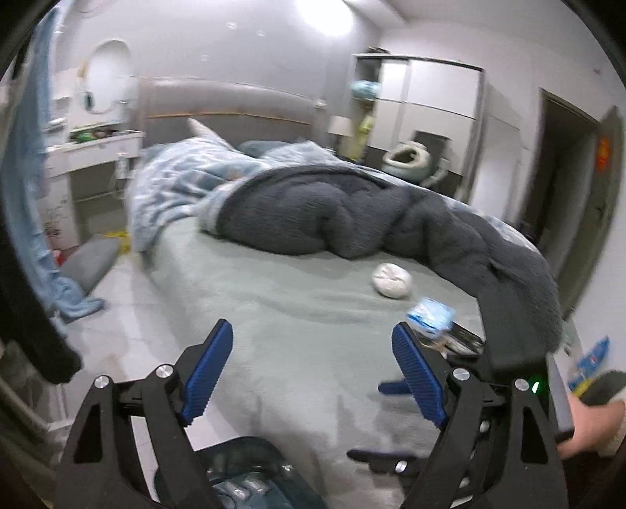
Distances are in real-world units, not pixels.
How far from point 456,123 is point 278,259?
224.9 cm

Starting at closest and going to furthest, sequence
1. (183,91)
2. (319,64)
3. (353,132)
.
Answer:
(183,91) < (319,64) < (353,132)

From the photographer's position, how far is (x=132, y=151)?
100.1 centimetres

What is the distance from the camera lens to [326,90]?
2121 millimetres

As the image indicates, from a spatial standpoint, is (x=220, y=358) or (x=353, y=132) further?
(x=353, y=132)

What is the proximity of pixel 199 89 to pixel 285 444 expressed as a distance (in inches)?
74.09

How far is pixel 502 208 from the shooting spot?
75.12 inches

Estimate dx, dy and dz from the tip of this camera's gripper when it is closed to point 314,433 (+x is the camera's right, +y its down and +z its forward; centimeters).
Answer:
(0.5, 16.1, 8.8)

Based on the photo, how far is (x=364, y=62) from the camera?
2.13m

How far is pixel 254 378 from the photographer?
284 millimetres

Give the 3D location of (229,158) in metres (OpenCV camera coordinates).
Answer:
(-0.328, -0.408, 0.878)

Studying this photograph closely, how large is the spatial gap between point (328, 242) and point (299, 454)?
41.4 centimetres

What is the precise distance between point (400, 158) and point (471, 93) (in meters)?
1.04

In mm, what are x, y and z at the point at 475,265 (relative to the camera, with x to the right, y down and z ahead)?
(377, 14, 455)

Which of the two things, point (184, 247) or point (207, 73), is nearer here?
point (184, 247)

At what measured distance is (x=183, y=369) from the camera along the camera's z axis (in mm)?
78

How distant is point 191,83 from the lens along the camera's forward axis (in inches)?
46.80

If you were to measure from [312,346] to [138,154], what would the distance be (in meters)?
1.44

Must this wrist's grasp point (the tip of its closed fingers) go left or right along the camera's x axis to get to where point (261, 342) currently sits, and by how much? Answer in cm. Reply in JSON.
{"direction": "left", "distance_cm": 6.6}

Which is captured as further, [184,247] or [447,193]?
[447,193]

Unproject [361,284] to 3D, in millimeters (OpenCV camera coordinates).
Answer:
(94, 48, 438)

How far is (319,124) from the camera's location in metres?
2.23

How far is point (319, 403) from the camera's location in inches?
9.40

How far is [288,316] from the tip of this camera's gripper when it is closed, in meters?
0.22

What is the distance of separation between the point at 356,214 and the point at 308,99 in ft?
6.67

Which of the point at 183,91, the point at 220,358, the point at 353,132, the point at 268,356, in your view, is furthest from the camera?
the point at 353,132

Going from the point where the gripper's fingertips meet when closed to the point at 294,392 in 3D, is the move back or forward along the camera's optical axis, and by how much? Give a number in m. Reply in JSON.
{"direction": "forward", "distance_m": 0.124}
